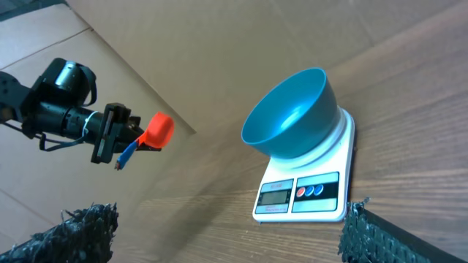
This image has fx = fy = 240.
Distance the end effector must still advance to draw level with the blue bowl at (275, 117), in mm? 355 mm in the pointing direction.
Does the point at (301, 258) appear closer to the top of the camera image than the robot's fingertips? No.
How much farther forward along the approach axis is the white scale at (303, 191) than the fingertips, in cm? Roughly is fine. Still 20 cm.
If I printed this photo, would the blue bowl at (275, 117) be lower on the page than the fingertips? No.
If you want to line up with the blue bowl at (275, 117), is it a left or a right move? It's right for the blue bowl at (275, 117).
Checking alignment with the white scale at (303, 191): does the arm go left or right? Hmm, right.
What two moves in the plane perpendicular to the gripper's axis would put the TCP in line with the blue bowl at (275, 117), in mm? The sideways and vertical offset from the gripper's axis to the blue bowl at (275, 117) is 80 mm right and 96 mm down.
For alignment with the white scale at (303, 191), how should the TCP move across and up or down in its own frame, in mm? Move the gripper 98 mm right and 144 mm down.
